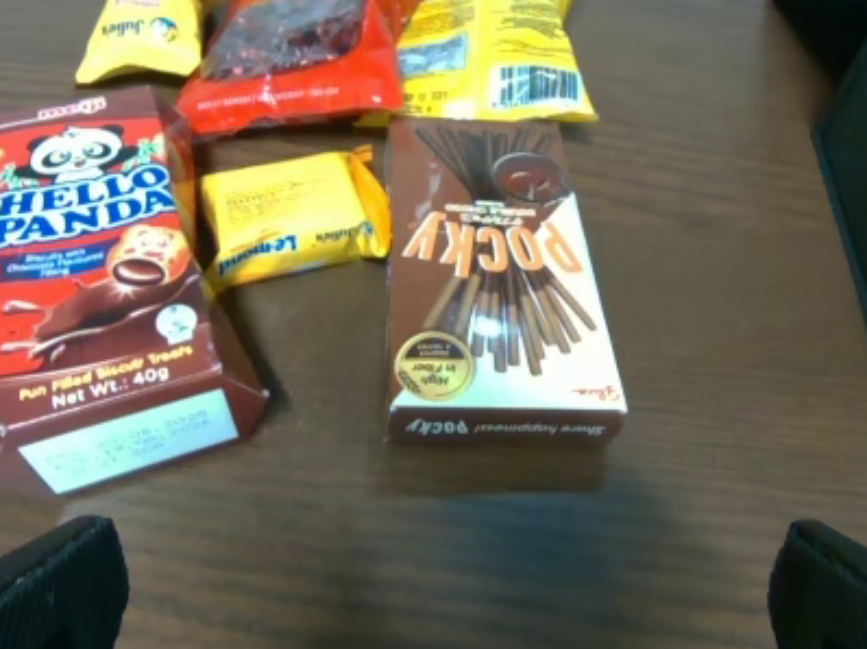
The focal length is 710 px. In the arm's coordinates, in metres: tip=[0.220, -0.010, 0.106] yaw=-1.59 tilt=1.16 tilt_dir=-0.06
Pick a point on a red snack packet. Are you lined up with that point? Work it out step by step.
Red snack packet: pixel (299, 66)
Going straight down, the gripper lands: below the picture
Error right in the picture ≈ -0.057 m
Error up in the picture ≈ 0.243 m
Picture right, in the arm's axes = (cos(yaw), sin(yaw)) = (cos(-1.59), sin(-1.59)) = (-0.019, -1.000)
Picture up, in the arm's axes = (-sin(yaw), cos(yaw)) = (1.000, -0.019)
Move = error right * picture right + error up * picture up = -0.057 * (-0.019, -1.000) + 0.243 * (1.000, -0.019) = (0.244, 0.052) m
Goal = tip + move = (0.220, -0.010) + (0.244, 0.052) = (0.464, 0.042) m
Distance to move = sqrt(0.244^2 + 0.052^2) = 0.249 m
Lined up (within 0.02 m)? 0.249 >= 0.02, so no
